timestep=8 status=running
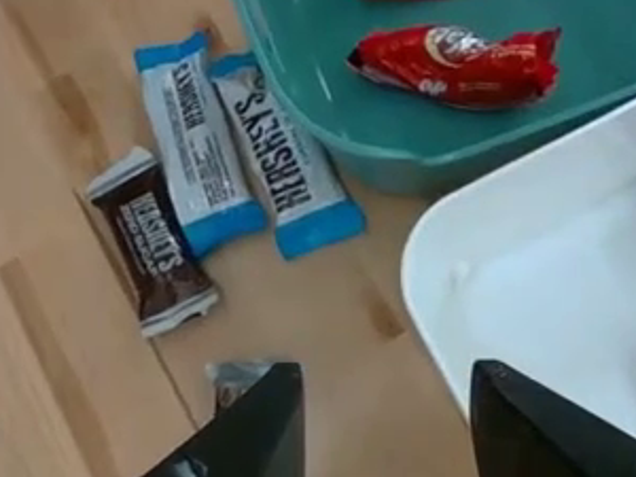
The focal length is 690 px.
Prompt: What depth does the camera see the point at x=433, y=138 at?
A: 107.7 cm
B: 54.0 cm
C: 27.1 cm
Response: C

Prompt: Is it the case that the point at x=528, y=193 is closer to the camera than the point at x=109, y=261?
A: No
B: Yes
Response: B

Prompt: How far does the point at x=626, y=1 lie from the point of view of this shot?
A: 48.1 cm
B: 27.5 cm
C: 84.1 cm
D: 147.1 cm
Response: B

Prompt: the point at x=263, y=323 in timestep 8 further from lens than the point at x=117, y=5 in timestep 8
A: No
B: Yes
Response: A

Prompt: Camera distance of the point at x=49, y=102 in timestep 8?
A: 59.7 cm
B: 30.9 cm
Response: B

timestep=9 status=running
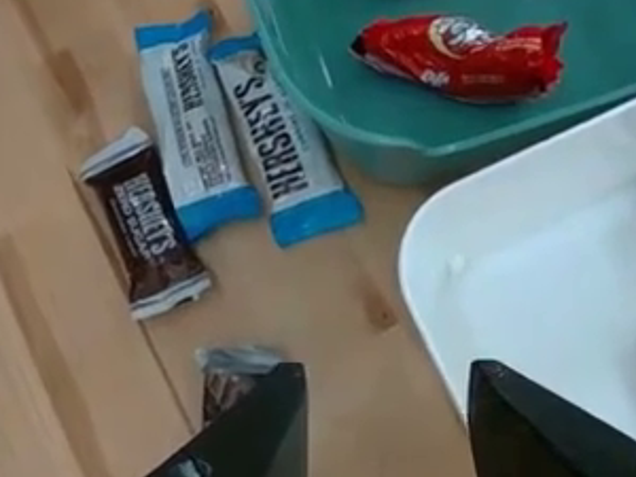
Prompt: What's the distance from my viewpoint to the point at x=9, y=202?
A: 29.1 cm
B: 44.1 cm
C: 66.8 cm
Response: A

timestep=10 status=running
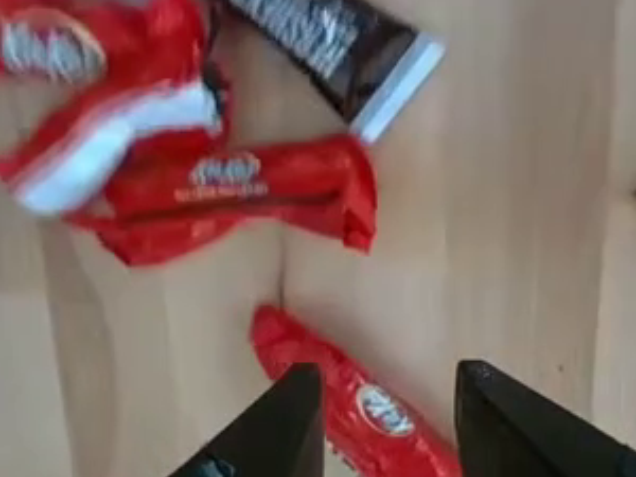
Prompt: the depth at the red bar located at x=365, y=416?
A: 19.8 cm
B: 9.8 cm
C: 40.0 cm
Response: A

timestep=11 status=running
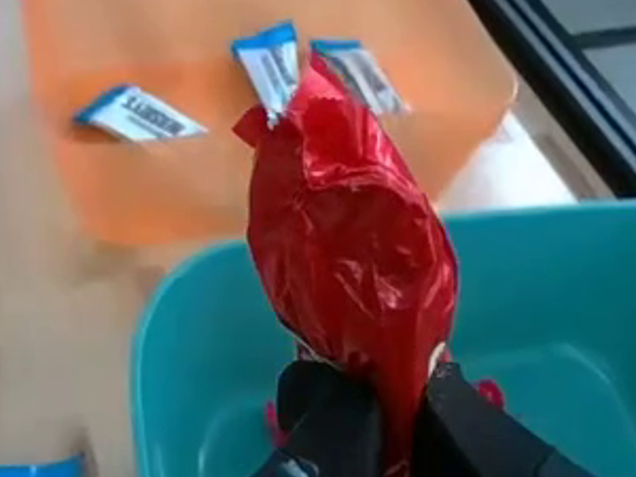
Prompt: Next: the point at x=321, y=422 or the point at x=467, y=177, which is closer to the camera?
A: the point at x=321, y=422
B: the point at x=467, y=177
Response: A

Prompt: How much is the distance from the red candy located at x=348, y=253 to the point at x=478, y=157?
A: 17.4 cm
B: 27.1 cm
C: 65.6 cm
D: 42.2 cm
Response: B

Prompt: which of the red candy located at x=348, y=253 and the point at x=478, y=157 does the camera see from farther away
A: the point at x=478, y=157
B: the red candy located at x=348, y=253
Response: A

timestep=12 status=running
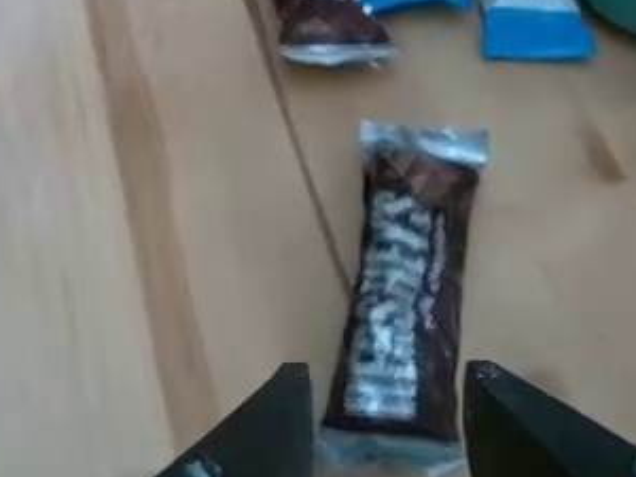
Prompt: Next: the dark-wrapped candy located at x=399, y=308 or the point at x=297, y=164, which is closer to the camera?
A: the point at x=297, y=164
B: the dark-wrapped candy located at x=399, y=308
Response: B

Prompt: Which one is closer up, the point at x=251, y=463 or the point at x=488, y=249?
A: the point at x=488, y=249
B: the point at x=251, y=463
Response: B

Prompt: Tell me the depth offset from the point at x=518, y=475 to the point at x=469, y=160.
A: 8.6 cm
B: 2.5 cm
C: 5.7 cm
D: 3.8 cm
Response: A

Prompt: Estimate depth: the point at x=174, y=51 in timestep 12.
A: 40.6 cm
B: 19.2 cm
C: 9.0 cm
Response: B

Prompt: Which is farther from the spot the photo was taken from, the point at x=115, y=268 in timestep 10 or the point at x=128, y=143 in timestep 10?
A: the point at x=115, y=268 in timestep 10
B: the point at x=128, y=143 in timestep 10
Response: A

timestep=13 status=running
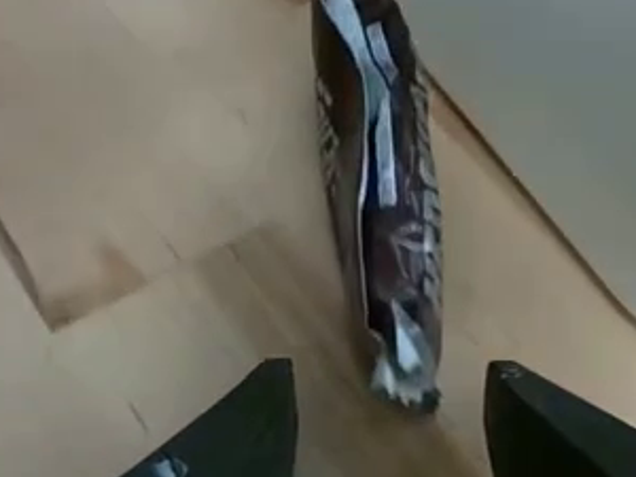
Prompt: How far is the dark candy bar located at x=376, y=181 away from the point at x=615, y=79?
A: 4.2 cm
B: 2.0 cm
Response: A

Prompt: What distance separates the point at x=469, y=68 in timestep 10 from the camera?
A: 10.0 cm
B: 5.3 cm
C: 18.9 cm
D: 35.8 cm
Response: C

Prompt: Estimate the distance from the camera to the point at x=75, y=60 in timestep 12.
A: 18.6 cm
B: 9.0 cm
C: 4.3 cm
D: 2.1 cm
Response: A

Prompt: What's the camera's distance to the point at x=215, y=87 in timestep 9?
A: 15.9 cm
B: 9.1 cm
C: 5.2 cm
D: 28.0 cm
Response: D

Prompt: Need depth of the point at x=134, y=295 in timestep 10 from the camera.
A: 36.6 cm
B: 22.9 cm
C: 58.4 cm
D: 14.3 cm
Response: B

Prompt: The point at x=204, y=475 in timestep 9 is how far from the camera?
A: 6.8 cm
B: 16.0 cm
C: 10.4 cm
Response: A

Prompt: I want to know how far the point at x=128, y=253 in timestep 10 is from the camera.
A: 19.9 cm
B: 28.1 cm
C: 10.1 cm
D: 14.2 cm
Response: A

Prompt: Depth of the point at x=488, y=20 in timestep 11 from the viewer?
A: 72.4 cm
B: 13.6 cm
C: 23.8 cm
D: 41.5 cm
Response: D

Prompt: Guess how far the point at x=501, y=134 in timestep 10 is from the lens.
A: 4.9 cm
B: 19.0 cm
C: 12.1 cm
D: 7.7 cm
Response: B

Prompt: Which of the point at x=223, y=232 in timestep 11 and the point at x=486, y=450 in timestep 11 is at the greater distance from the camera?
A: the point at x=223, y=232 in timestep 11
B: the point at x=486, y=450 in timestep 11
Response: A

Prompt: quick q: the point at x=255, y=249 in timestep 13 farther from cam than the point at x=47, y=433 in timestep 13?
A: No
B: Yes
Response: B

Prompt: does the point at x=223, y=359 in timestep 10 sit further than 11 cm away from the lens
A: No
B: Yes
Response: B

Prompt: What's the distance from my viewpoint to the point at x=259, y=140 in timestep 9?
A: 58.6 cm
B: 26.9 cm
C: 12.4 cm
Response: B

